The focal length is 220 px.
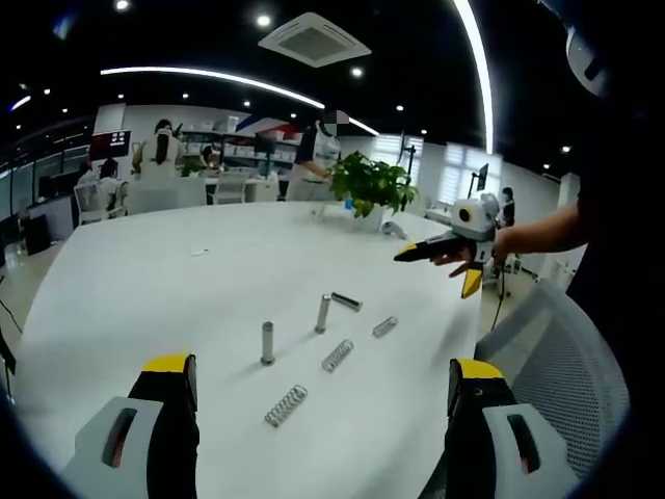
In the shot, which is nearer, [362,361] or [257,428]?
[257,428]

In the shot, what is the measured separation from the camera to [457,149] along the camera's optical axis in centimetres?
392.6

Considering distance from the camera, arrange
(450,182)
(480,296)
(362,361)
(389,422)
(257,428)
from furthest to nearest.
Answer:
(450,182) → (480,296) → (362,361) → (389,422) → (257,428)

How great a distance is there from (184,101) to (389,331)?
18.956ft

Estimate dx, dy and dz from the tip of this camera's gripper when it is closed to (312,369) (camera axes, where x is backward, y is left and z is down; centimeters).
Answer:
(-11.7, 2.2, 7.1)

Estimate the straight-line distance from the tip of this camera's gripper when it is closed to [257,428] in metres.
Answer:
0.12

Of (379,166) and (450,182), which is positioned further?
(450,182)

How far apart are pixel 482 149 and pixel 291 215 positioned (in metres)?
4.94

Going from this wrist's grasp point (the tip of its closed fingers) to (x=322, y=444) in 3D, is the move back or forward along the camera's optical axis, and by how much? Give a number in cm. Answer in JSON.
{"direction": "forward", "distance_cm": 2.8}

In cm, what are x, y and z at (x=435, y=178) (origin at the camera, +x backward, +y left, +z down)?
(-442.3, -247.7, -184.1)

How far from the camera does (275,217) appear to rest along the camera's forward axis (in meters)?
0.92

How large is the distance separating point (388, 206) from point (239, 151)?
4812 mm

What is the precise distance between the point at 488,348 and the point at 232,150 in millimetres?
5471

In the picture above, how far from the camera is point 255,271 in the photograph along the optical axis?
43.4 centimetres

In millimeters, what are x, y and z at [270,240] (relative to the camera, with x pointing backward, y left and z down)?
(-626, 169, -51)

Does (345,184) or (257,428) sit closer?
(257,428)

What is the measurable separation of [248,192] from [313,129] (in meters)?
1.94

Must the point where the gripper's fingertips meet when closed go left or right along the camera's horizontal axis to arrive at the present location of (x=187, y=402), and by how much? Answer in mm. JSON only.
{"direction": "left", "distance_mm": 58}

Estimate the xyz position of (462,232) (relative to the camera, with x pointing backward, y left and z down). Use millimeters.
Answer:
(-331, -234, -45)

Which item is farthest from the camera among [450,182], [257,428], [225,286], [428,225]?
[450,182]

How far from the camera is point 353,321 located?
0.33m

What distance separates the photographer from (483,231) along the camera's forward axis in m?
0.29

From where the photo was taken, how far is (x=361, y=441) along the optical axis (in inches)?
5.90

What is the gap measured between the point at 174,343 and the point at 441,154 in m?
5.47

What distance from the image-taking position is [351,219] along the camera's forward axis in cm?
112.7

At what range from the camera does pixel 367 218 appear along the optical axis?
0.91 metres

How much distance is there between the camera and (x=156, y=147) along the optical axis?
1480mm
